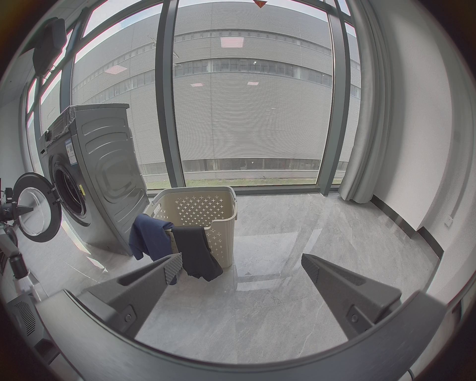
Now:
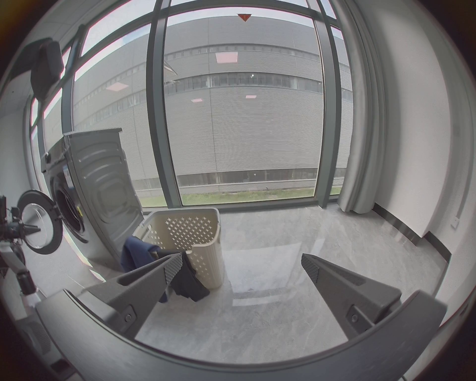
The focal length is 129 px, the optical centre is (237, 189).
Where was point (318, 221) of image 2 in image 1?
[320, 207]
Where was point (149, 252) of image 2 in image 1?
[163, 229]
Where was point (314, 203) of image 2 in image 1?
[316, 190]
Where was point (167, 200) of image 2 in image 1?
[172, 182]
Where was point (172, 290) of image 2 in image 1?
[183, 271]
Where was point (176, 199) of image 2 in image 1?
[180, 182]
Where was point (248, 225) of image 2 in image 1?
[254, 208]
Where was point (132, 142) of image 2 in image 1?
[135, 122]
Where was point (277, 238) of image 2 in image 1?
[283, 221]
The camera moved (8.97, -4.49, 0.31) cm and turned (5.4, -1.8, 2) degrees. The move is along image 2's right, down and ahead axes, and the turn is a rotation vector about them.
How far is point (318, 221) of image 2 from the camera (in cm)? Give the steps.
In image 1: (320, 207)
Lens distortion: too large to triangulate
Depth ~ 99.5 cm
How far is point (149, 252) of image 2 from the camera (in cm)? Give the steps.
In image 1: (163, 229)
Lens distortion: too large to triangulate
Depth ~ 38.3 cm
